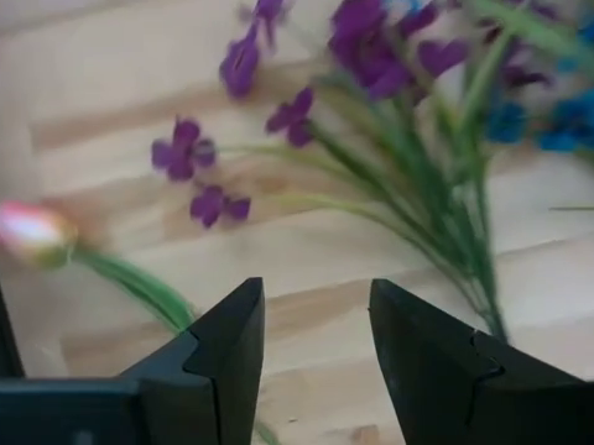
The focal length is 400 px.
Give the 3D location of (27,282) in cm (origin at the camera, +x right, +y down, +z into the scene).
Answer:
(-18.2, 4.0, 26.1)

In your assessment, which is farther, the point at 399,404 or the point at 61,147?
the point at 61,147

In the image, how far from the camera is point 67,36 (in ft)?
0.789

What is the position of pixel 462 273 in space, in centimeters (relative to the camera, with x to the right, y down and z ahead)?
(11.0, 3.4, 27.0)

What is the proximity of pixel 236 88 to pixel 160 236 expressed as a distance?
10.8 cm

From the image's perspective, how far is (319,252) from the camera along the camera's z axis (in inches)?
10.61

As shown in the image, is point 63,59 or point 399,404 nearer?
point 399,404

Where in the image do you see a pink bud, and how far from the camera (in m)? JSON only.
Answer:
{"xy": [30, 231], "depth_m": 0.230}

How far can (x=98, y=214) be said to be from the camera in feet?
0.844

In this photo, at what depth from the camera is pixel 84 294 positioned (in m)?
0.264

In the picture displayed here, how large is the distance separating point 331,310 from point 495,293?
11.0cm

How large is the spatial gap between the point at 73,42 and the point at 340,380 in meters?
0.283

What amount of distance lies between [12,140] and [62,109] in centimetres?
3.8

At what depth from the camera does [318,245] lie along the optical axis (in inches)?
10.58

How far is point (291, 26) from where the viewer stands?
248 mm

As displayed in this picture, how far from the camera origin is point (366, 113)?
25.3 cm

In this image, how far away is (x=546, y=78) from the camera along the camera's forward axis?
0.248 m
